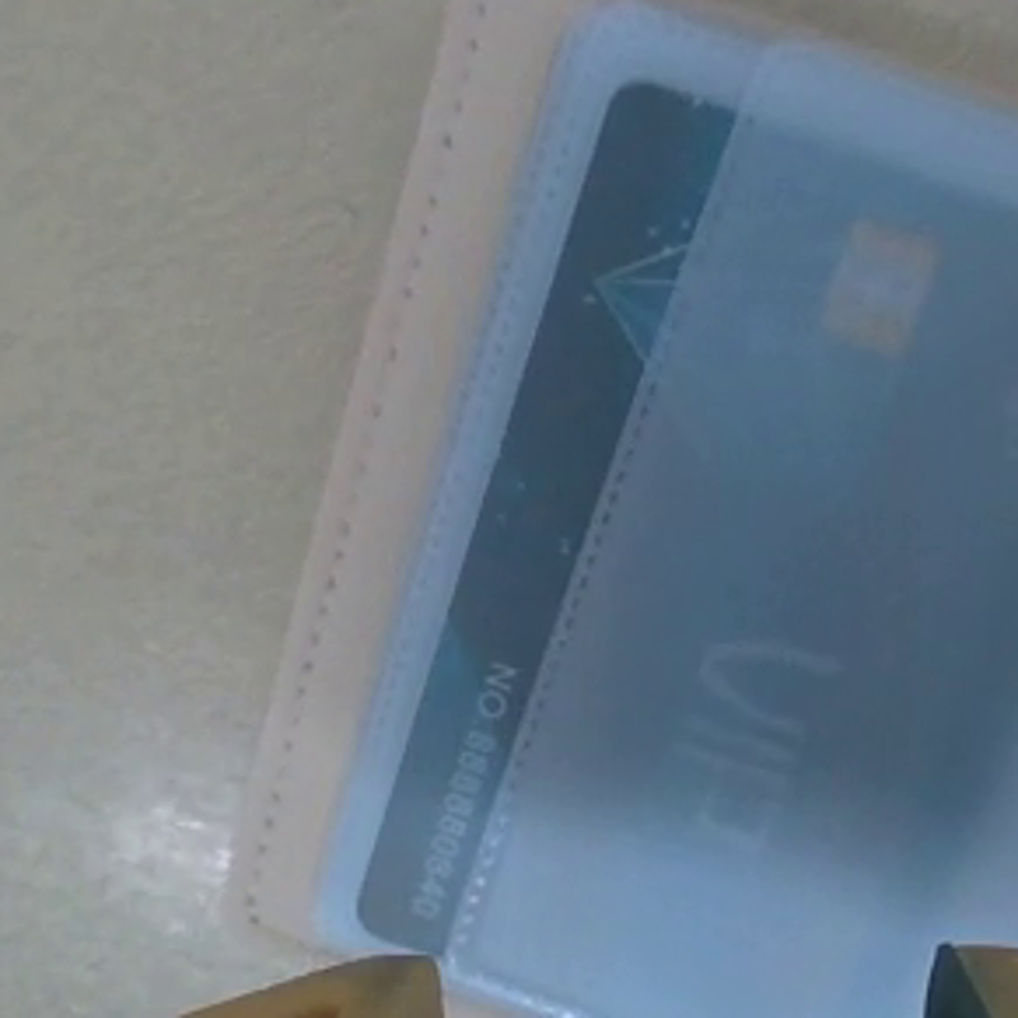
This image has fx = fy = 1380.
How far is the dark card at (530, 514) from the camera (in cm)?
14.1
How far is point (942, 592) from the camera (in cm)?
13.5
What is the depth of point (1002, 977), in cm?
8.5
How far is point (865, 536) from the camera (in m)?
0.135
